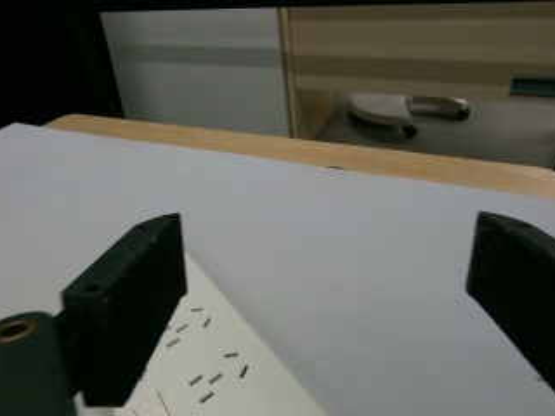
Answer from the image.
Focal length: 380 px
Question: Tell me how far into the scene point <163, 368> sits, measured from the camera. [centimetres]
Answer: Point <163, 368> sits about 21.7 cm away.

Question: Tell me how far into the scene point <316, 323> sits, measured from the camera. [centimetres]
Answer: Point <316, 323> sits about 25.9 cm away.

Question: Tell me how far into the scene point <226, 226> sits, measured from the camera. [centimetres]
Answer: Point <226, 226> sits about 35.7 cm away.

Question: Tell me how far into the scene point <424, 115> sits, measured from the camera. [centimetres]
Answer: Point <424, 115> sits about 187.3 cm away.

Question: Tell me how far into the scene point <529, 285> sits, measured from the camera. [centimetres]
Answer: Point <529, 285> sits about 7.7 cm away.

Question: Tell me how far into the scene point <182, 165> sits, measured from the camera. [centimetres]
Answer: Point <182, 165> sits about 46.3 cm away.

